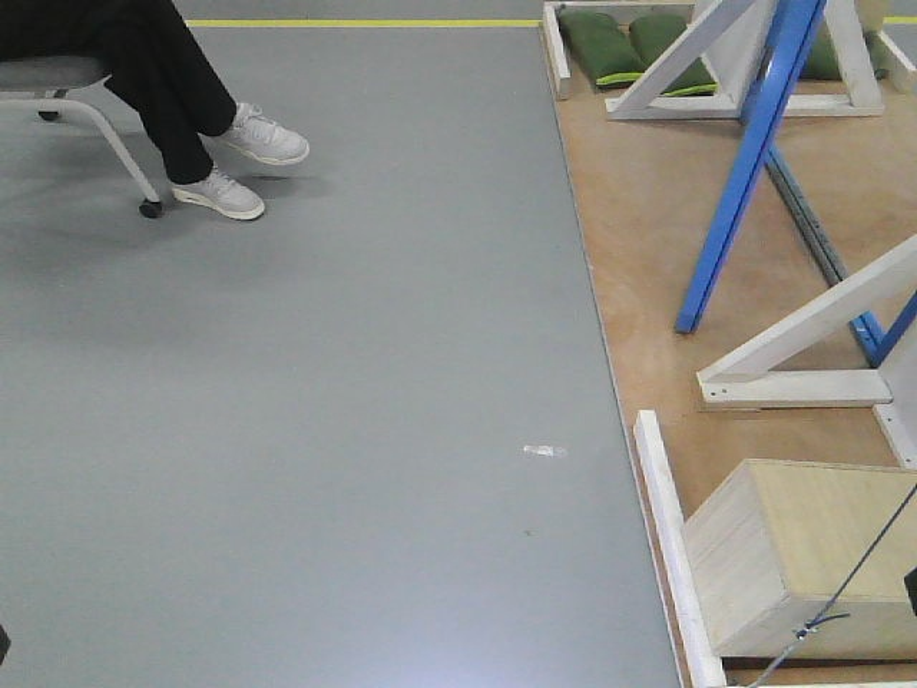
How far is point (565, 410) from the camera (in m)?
1.549
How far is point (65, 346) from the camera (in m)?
1.699
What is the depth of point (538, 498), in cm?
141.1
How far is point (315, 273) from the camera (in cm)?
184.0
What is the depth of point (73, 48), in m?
1.676
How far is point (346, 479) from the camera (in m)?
1.450
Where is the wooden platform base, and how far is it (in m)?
(856, 177), 2.052 m
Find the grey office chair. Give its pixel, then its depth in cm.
(60, 75), 168.2 cm
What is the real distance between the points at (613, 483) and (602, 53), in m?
1.555
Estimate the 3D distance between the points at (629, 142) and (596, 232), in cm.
45.3
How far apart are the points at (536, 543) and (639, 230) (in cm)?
95.5
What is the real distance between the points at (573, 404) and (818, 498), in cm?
58.3
